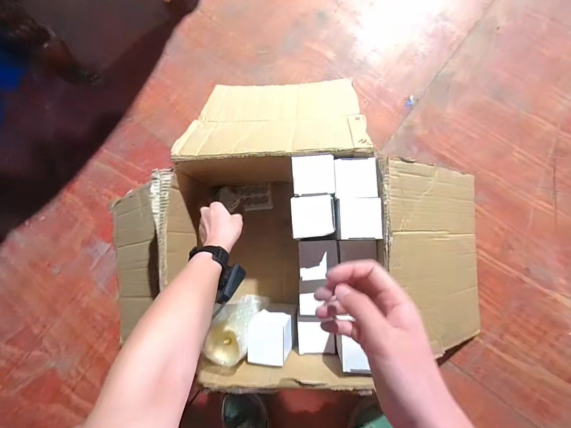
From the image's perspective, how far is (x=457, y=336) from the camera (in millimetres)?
610

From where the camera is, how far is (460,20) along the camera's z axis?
745 mm

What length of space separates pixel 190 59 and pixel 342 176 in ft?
1.941

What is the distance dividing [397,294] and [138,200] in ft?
2.147

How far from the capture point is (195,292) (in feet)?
1.203

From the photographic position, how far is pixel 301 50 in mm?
790

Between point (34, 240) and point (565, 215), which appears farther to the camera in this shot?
point (34, 240)

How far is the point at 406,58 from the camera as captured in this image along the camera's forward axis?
2.483 ft

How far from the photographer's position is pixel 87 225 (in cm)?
78.2

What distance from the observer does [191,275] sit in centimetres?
39.0

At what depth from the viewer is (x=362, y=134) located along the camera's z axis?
0.540m

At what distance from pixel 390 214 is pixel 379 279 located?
253mm

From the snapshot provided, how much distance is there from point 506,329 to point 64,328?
109.9 centimetres

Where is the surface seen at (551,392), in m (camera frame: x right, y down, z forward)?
(0.615, 0.414, 0.661)

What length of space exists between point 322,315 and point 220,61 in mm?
765

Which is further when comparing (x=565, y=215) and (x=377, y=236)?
(x=565, y=215)

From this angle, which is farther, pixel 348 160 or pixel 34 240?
pixel 34 240

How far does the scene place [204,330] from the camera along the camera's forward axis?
36.3 centimetres

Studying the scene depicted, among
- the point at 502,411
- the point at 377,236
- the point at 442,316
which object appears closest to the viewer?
the point at 377,236

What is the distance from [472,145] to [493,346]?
0.491 m

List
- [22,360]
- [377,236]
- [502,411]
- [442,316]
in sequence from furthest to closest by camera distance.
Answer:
[22,360]
[502,411]
[442,316]
[377,236]

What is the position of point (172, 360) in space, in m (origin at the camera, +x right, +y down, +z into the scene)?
(-0.116, 0.151, 0.294)

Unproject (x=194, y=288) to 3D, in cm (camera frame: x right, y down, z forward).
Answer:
(-11.7, 9.7, 37.0)
